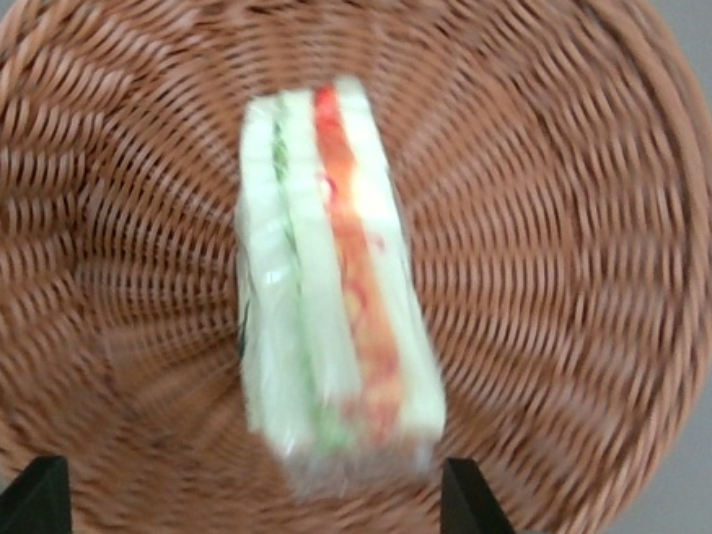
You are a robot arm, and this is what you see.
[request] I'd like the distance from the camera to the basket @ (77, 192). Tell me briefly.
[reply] The basket @ (77, 192) appears at a camera distance of 26 cm.
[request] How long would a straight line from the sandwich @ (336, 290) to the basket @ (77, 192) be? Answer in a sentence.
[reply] The distance from the sandwich @ (336, 290) to the basket @ (77, 192) is 14 cm.
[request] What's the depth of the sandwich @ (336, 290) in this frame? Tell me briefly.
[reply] The sandwich @ (336, 290) lies at roughly 18 cm from the camera.
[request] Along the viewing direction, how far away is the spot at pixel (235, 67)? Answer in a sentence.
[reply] The range from the camera to the spot at pixel (235, 67) is 26 cm.
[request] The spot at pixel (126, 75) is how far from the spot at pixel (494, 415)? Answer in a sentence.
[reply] Taking depth into account, the spot at pixel (494, 415) and the spot at pixel (126, 75) are 21 cm apart.
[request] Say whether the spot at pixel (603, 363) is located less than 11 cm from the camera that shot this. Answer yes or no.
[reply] No.
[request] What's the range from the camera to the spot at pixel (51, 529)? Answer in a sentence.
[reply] Seen from the camera, the spot at pixel (51, 529) lies at a depth of 13 cm.
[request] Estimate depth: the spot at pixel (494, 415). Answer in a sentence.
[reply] The estimated depth of the spot at pixel (494, 415) from the camera is 29 cm.
